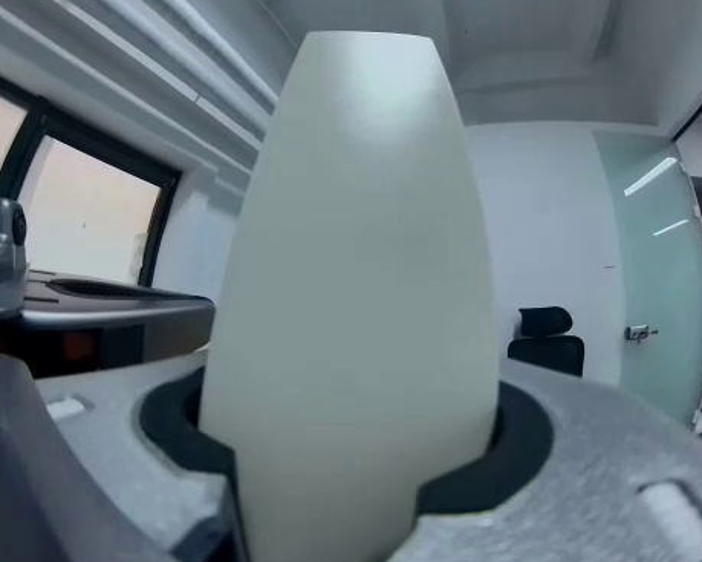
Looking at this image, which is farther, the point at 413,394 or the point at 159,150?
the point at 159,150

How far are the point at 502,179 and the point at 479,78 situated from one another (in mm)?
1230

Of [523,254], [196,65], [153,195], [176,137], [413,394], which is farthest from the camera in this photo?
[523,254]

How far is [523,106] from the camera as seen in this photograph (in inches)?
56.65

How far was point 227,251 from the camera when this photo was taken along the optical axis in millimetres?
1357

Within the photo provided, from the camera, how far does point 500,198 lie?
1.39 m

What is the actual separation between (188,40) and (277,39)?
1.48 m

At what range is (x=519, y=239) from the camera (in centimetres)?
133.0

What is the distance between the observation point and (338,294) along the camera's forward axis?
0.06m

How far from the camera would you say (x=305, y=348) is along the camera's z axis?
61mm

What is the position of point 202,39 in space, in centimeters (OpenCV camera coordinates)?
(-56.2, -88.7, 46.8)

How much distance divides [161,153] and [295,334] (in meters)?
1.55

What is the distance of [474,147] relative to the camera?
57.97 inches

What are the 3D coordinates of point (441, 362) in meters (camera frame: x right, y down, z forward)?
(0.024, 0.023, 0.062)

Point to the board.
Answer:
(354, 290)

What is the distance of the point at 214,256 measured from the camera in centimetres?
127.5

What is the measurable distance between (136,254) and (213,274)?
496 mm

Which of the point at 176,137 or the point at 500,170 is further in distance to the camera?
the point at 500,170
